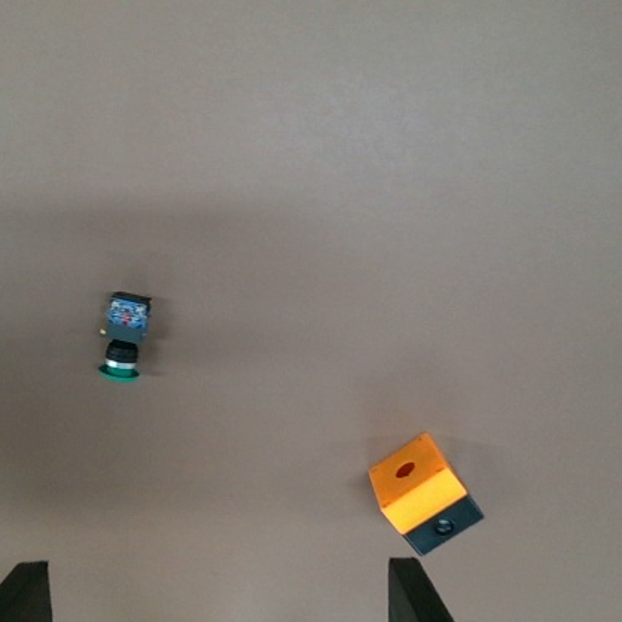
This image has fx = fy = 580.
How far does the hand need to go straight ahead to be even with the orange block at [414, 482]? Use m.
0.349 m

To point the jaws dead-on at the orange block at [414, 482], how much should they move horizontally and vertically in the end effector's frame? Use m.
0.156 m to the right, 0.094 m down

